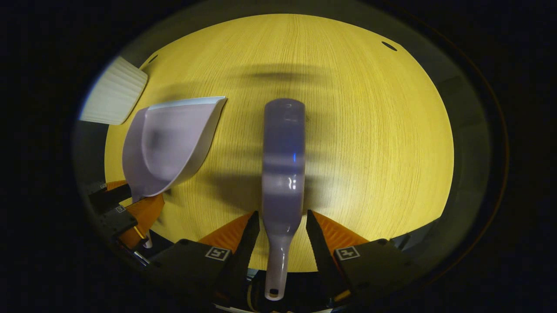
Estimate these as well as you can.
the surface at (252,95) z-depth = 5.7 inches
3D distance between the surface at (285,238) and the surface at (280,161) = 3.3 inches
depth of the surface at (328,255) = 2.5 inches
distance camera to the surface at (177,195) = 6.0 inches
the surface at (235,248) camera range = 2.9 inches
